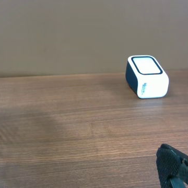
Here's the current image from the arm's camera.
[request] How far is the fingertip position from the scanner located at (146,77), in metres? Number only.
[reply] 0.420
